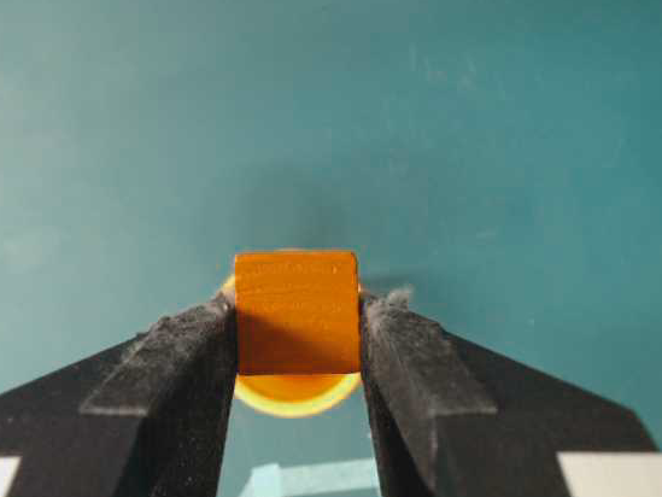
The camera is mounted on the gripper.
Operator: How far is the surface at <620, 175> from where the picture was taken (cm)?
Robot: It's roughly 32.7 centimetres from the lens.
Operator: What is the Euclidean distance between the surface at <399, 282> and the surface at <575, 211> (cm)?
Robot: The distance is about 7.8 centimetres.
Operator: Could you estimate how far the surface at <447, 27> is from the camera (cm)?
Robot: About 32.9 centimetres from the camera.
